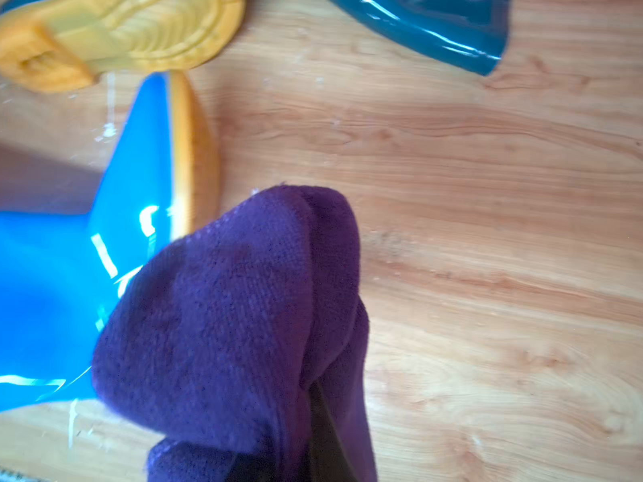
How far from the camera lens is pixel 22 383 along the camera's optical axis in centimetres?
16.9

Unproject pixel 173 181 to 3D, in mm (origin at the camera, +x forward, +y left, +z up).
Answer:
(172, 100, 38)

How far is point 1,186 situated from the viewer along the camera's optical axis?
0.258 m

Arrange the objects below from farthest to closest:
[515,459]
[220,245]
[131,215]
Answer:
[515,459], [131,215], [220,245]

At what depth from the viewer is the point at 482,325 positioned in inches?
9.95

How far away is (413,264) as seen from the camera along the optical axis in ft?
0.834

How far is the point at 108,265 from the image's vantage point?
7.15 inches

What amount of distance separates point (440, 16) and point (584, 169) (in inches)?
6.76

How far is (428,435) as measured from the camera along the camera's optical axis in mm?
251

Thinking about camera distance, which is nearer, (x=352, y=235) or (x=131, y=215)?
(x=352, y=235)

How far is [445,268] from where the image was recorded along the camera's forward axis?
0.834 ft

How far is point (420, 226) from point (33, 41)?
366mm

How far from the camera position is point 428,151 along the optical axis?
0.256 m

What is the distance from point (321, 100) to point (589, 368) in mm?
315

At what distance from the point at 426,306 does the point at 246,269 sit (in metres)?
0.219

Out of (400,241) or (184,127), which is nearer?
(184,127)

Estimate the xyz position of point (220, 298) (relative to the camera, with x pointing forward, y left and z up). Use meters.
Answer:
(0.066, 0.026, -0.014)

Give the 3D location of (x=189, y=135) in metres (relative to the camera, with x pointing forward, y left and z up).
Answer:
(0.177, 0.092, 0.068)

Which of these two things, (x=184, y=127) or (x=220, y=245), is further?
(x=184, y=127)

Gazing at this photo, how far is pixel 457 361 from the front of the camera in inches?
9.93

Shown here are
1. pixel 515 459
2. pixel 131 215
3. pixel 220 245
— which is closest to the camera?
pixel 220 245

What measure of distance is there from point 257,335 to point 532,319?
0.274 meters

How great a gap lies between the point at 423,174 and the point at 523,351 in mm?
165
